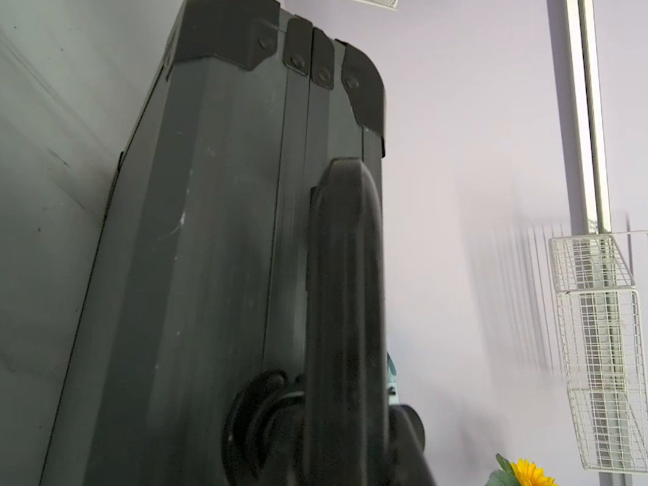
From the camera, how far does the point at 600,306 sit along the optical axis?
608 millimetres

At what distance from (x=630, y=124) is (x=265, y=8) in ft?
1.948

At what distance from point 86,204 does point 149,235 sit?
0.214m

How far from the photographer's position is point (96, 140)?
0.296 meters

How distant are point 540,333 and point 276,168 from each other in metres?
0.701

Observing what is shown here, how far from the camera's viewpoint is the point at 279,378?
115 millimetres

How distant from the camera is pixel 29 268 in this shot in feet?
0.838

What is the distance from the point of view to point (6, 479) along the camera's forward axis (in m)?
0.243

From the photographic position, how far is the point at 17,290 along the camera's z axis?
0.250 metres

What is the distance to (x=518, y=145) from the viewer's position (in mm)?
596

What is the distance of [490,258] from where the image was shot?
0.677 meters

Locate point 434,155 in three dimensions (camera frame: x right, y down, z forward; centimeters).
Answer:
(18.4, -13.7, 64.8)

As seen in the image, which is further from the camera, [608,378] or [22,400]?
[608,378]

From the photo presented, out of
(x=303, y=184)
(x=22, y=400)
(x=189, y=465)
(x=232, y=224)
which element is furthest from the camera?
(x=22, y=400)

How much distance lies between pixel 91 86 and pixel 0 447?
0.709ft

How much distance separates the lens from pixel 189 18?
0.456 feet

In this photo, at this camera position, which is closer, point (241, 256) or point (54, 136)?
point (241, 256)

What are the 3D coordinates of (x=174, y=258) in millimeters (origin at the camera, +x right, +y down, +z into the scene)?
(-38, 3, 106)

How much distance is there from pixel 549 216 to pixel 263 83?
60.9 centimetres

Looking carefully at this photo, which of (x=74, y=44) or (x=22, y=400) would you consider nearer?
(x=22, y=400)

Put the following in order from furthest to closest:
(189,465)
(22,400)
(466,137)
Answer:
(466,137) > (22,400) > (189,465)

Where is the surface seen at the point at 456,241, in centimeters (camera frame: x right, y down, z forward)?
(23.1, -0.5, 68.8)

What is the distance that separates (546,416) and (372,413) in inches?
32.77
